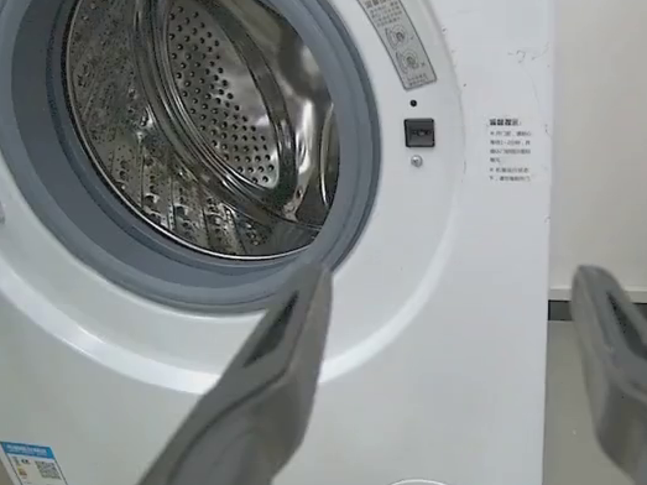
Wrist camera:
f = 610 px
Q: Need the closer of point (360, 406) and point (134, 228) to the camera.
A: Point (360, 406)
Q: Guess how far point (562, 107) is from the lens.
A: 86.1 cm
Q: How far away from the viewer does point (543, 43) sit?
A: 37.7 cm
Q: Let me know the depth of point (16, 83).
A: 56.0 cm
